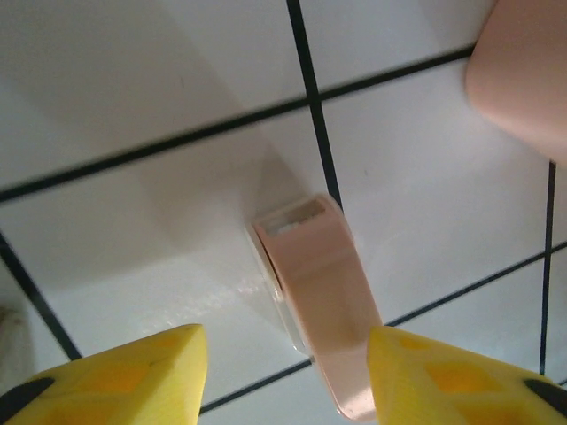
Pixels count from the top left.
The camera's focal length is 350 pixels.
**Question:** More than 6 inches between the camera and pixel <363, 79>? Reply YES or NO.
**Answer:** NO

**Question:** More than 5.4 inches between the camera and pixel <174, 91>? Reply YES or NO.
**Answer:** NO

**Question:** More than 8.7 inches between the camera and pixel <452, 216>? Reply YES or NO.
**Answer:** NO

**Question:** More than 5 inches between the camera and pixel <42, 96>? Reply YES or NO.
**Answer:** NO

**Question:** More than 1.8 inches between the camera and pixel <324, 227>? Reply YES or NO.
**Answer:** YES

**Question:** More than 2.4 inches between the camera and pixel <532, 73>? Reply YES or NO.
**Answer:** YES

